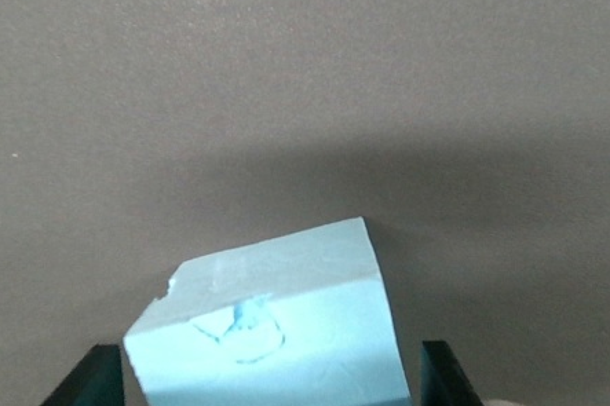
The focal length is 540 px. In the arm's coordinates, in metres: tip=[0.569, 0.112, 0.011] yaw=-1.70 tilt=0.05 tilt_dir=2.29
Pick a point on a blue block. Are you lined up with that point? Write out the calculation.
Blue block: pixel (276, 392)
Going straight down, the gripper lands at: (273, 379)
Gap right in the picture ≈ 0.006 m
Gap up in the picture ≈ 0.019 m, after correcting for the viewing angle (in raw pixels, the point is below the landing spot)
Picture right, in the arm's axes = (cos(yaw), sin(yaw)) = (cos(-1.70), sin(-1.70)) = (-0.129, -0.992)
Picture up, in the arm's axes = (-sin(yaw), cos(yaw)) = (0.992, -0.129)
Move = gap right · picture right + gap up · picture up = 0.006 · (-0.129, -0.992) + 0.019 · (0.992, -0.129) = (0.018, -0.008) m
New position = tip + move = (0.569, 0.112) + (0.018, -0.008) = (0.587, 0.104) m
Distance to move = √(0.018² + (-0.008)²) = 0.01970 m
Lined up (within 0.02 m)? 0.01970 < 0.02, so yes
